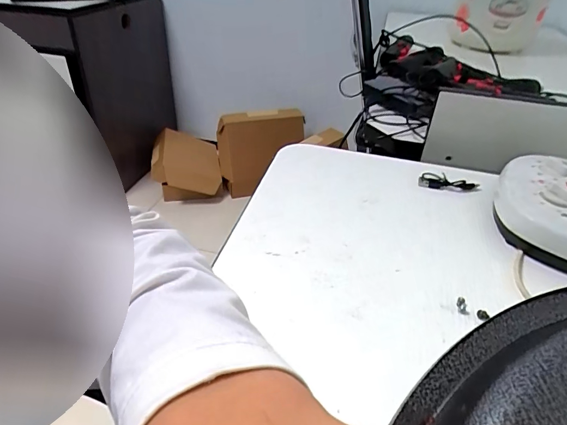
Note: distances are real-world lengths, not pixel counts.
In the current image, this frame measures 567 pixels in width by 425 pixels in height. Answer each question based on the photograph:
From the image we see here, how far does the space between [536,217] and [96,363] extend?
0.420 metres

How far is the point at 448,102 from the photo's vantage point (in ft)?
1.794

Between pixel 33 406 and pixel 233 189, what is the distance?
130.9 cm

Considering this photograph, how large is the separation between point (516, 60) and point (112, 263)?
3.897ft

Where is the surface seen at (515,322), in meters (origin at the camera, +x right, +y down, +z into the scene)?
(0.090, 0.043, 0.156)

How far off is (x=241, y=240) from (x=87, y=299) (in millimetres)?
144

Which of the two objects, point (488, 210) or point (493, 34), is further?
point (493, 34)

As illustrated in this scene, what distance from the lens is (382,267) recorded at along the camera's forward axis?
37.3cm

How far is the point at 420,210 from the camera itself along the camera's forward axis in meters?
0.456

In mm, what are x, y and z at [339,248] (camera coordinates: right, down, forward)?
(55, 35, 390)

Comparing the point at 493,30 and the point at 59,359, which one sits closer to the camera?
the point at 59,359

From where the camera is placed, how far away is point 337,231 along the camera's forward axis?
41.0 centimetres

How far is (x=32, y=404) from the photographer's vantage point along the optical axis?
0.333 meters

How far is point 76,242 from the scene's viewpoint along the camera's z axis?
11.77 inches

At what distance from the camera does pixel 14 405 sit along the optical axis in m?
0.327

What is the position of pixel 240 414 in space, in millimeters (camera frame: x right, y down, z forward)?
(-11, 50, 99)

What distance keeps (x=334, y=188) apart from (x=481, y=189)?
0.184 meters

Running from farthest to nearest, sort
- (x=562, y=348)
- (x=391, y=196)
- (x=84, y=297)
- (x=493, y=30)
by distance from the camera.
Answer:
1. (x=493, y=30)
2. (x=391, y=196)
3. (x=84, y=297)
4. (x=562, y=348)

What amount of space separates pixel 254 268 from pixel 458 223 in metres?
0.232

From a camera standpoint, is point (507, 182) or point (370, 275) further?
point (507, 182)

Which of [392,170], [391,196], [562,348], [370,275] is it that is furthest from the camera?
[392,170]

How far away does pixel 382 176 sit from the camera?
0.505 metres

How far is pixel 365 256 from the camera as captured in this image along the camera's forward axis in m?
0.384
